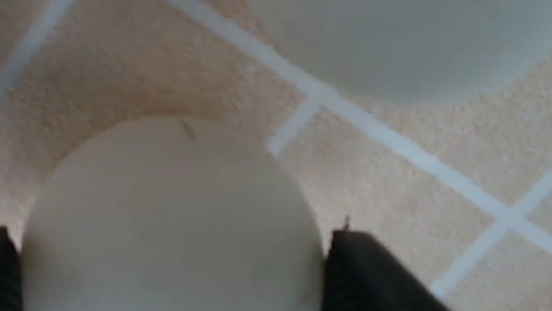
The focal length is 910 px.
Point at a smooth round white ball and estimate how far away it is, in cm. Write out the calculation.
Location: (172, 243)
Edges: (22, 269), (321, 269)
Apparent size = 321 - 22 = 299 px
Actual size ≈ 3.6 cm
Distance from the camera = focal length · actual size / apparent size = 910 · 3.6 / 299 = 11.0 cm
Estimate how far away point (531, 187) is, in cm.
14.0
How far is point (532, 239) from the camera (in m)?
0.143
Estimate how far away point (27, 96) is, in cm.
12.8
